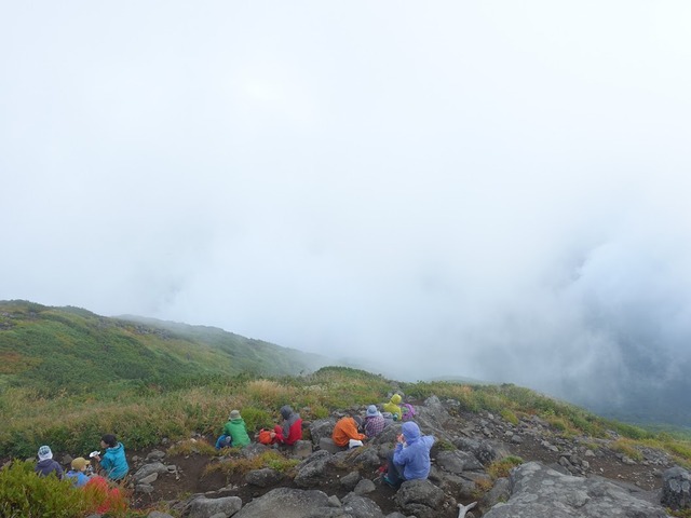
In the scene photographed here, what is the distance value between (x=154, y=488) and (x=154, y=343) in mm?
46856

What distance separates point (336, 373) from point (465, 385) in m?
9.32

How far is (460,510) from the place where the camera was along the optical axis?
8.33m

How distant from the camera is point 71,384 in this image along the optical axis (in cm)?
2630

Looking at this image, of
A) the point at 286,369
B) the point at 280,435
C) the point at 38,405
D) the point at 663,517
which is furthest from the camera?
the point at 286,369

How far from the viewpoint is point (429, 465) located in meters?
9.55

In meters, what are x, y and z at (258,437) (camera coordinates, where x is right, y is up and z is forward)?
(-2.91, -5.98, 14.29)

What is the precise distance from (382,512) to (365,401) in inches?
454

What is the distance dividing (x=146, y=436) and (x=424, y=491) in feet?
33.0

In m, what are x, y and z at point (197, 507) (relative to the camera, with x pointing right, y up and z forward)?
(-2.99, -5.01, 8.59)

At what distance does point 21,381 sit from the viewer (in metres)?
26.2

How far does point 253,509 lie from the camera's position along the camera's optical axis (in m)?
8.55

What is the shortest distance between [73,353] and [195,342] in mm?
32383

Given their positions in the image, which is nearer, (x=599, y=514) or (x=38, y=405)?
(x=599, y=514)

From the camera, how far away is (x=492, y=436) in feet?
60.6

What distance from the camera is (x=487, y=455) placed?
13.2 meters

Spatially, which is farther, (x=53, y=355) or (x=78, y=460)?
(x=53, y=355)

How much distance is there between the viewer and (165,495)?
10.7 meters

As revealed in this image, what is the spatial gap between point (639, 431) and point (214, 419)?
24.4m

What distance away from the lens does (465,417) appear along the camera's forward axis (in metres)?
20.9

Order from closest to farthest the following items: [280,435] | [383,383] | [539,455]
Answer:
[280,435]
[539,455]
[383,383]

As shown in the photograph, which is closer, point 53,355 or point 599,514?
point 599,514

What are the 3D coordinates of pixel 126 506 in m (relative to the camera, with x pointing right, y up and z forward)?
(-3.97, -4.50, 7.75)
